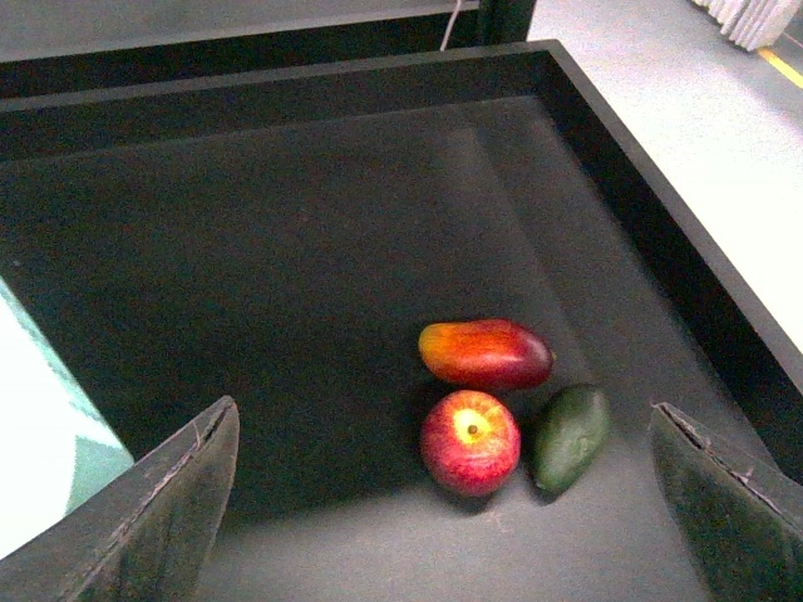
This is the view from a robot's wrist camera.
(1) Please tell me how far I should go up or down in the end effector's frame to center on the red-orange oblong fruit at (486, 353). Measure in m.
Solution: You'd move 0.194 metres down.
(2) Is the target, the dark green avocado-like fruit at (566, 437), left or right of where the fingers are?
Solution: From what I can see, right.
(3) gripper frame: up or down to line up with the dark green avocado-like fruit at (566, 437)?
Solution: It's down.
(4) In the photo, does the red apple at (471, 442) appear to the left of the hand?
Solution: No.
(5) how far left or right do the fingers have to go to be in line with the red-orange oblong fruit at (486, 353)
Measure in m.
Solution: I'd say 0.068 metres to the right.
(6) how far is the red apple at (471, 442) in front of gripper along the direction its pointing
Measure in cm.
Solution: About 20.7 centimetres along the axis.
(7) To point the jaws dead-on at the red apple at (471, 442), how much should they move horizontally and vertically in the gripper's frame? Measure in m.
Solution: Go 0.045 metres to the right and 0.215 metres down.
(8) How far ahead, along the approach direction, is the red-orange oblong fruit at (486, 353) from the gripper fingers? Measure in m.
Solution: Around 0.296 metres to go.
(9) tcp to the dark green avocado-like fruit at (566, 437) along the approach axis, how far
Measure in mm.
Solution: 223 millimetres along the approach axis.
